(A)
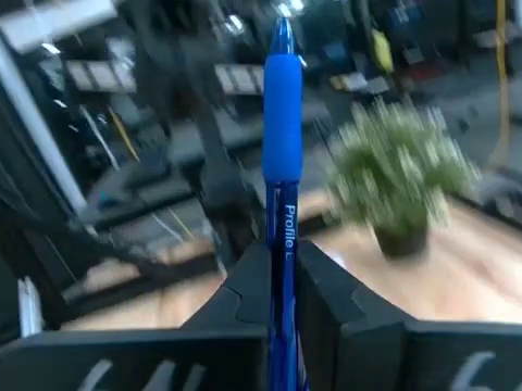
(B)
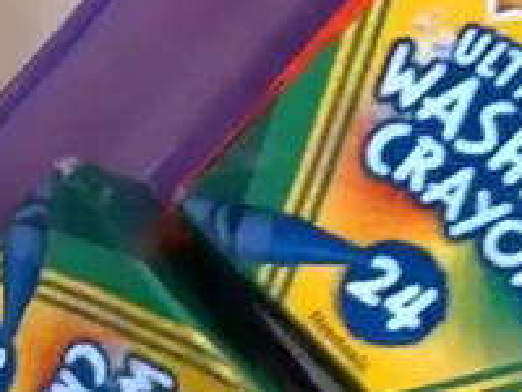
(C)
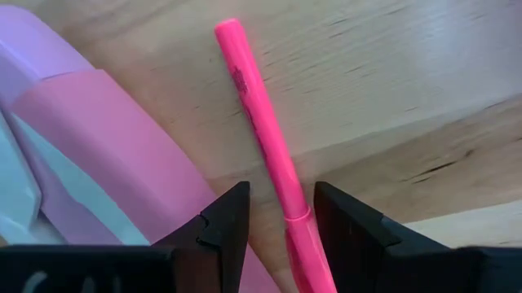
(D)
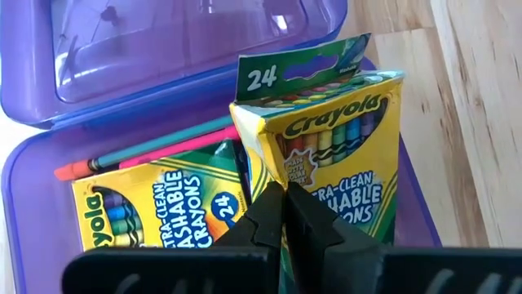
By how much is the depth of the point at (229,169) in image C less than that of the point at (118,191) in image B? 1.1 in
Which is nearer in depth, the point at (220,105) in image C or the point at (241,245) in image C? The point at (241,245) in image C
